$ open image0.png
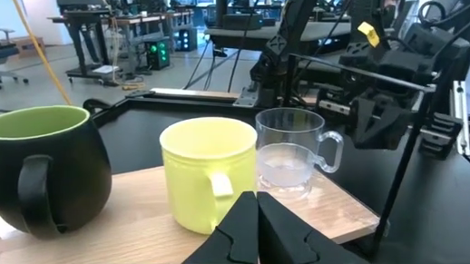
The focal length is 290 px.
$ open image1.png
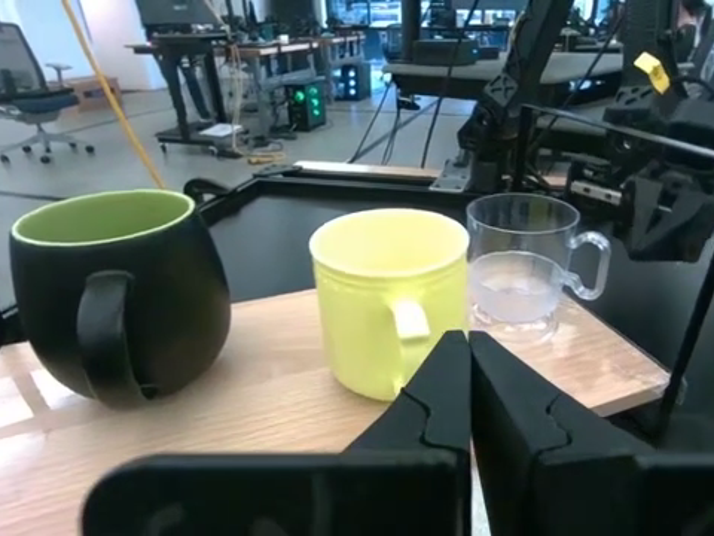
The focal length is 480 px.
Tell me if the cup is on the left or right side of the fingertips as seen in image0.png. Left.
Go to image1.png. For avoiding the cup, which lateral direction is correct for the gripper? Right.
